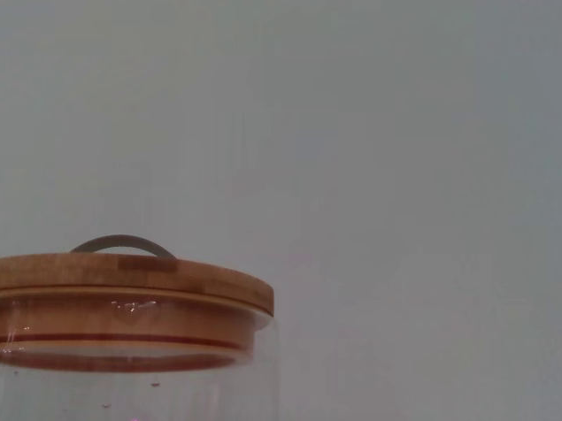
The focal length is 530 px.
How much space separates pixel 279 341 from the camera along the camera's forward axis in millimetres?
359

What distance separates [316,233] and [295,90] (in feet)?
0.38

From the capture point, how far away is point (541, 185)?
1.212 feet

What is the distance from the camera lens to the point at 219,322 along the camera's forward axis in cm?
22.9

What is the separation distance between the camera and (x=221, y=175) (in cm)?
39.9

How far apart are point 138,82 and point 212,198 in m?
0.11

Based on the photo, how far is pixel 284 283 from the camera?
37.2 centimetres

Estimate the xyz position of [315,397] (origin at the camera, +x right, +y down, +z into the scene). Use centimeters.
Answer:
(2.2, 12.2, 35.0)

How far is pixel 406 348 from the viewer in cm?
34.7

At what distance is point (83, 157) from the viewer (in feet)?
1.32

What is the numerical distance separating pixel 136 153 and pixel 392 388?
24.6 centimetres

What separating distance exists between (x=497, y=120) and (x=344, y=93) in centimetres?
11.1

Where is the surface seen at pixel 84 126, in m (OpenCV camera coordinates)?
(-0.148, -0.064, 0.409)

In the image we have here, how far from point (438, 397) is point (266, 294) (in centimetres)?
15.5

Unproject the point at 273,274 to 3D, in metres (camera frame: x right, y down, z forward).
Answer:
(-0.006, 0.045, 0.375)

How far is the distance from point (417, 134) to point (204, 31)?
18.6 centimetres

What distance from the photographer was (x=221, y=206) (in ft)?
1.29

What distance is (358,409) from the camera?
13.56 inches
